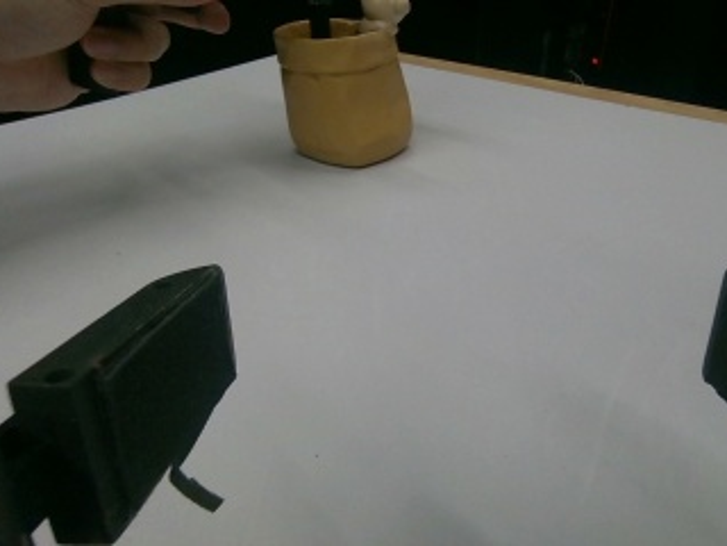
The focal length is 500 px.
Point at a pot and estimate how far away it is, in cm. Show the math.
Pixel: (344, 96)
Endpoints: (284, 101), (403, 82)
Apparent size = √((403 − 284)² + (101 − 82)²) = 121 px
Real size ≈ 7.7 cm
Depth = focal length × real size / apparent size = 500 × 7.7 / 121 = 31.8 cm
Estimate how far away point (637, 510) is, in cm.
13.5
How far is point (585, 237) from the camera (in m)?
0.25
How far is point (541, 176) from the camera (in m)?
0.30
